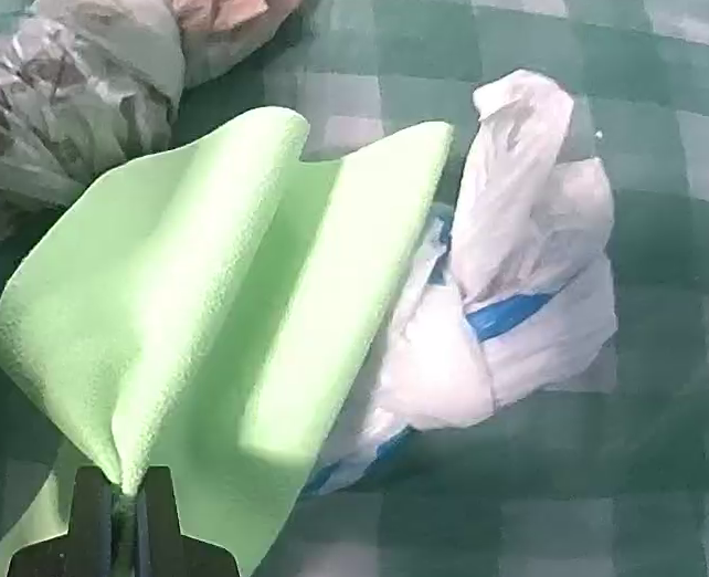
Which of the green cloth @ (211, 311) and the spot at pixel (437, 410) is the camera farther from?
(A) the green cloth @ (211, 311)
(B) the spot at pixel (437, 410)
(B) the spot at pixel (437, 410)
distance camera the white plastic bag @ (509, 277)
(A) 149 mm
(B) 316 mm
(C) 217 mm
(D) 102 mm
(A) 149 mm
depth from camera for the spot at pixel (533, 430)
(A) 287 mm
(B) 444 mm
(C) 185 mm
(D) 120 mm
(C) 185 mm
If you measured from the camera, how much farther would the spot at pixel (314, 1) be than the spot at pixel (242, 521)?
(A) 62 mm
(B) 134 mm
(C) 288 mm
(A) 62 mm
